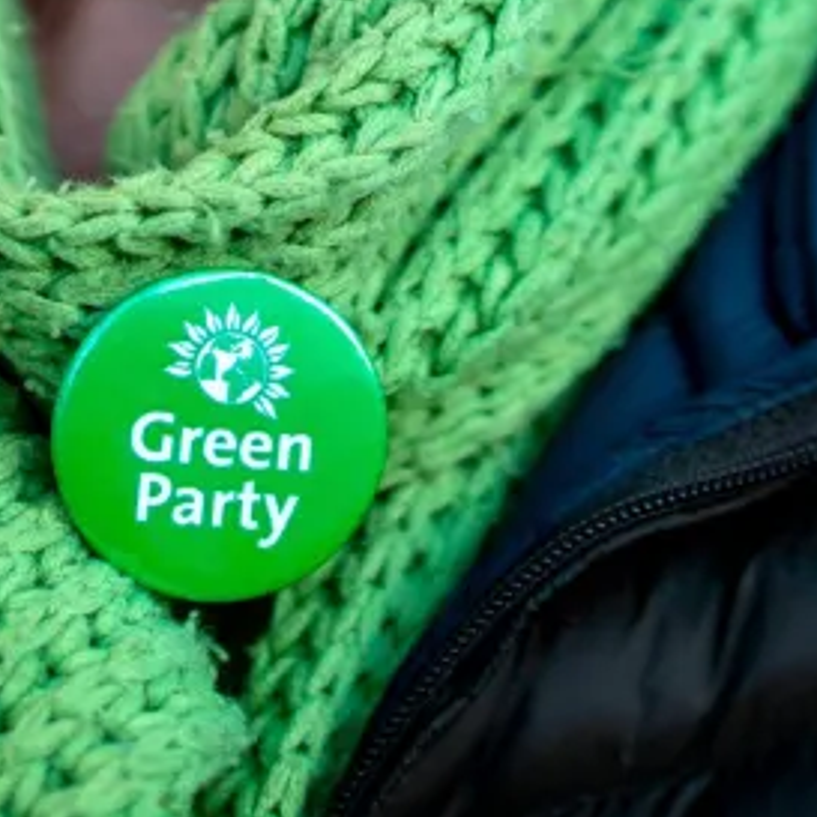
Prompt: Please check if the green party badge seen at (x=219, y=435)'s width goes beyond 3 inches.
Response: no

